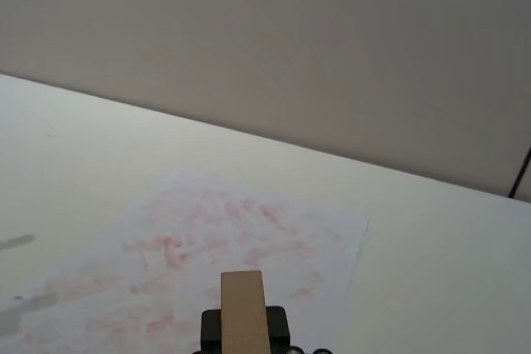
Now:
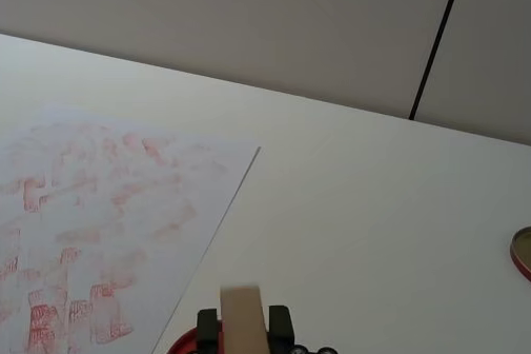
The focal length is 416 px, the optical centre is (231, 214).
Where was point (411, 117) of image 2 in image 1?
[511, 195]
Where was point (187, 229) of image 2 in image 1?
[316, 294]
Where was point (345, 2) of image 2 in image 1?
[450, 90]
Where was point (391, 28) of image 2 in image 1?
[495, 114]
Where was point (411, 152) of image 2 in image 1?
[518, 230]
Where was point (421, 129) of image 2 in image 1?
[519, 207]
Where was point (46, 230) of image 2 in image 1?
[191, 286]
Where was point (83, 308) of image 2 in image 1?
out of view
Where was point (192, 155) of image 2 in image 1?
[309, 223]
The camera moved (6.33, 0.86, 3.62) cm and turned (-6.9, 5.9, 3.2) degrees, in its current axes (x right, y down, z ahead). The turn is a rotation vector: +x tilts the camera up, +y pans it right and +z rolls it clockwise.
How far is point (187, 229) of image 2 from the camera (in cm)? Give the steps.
Match in image 1: (316, 294)
Lens distortion: small
With the camera's turn undone = (316, 294) rotated by (6.9, -5.9, -3.2) degrees = (274, 239)
Disparity in x = 274 - 187 = 87 px
Pixels from centre = 274 - 231 = 43 px
Depth = (focal length · move right - pixels from centre · move ahead) / disparity = (416 · 6.33 - 43 · 3.62) / 87 = (2633.28 - 155.66) / 87 = 2477.62 / 87 = 28.5 cm
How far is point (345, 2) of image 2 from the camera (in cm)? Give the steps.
Match in image 1: (450, 90)
Lens distortion: small
With the camera's turn undone = (450, 90) rotated by (6.9, -5.9, -3.2) degrees = (398, 29)
Disparity in x = 398 - 345 = 53 px
Pixels from centre = 398 - 231 = 167 px
Depth = (focal length · move right - pixels from centre · move ahead) / disparity = (416 · 6.33 - 167 · 3.62) / 53 = (2633.28 - 604.54) / 53 = 2028.74 / 53 = 38.3 cm
